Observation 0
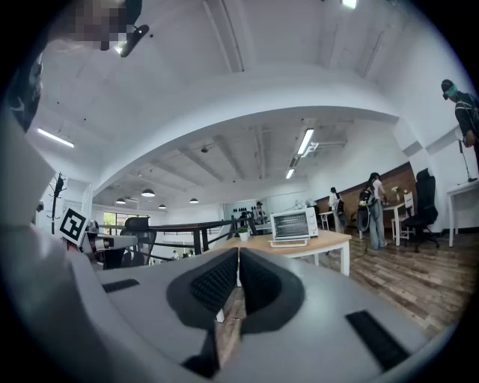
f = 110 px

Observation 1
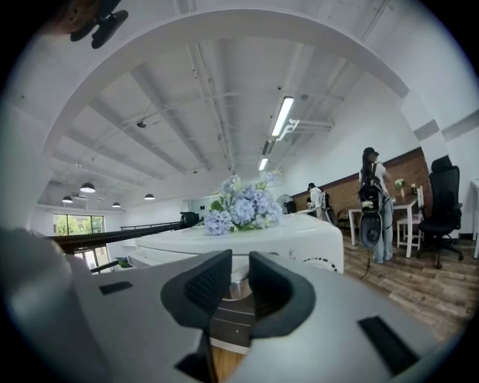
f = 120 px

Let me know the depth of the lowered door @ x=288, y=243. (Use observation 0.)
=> 2.7 ft
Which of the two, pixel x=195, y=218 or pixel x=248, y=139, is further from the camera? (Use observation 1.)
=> Pixel x=248, y=139
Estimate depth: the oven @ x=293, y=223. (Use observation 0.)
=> 3.3 ft
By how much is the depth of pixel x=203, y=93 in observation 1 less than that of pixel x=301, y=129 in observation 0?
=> 4.0 ft
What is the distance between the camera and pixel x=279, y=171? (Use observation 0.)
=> 18.7 ft
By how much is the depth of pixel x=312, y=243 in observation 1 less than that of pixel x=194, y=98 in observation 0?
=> 4.3 ft
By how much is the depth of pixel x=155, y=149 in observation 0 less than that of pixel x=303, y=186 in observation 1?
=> 9.9 ft
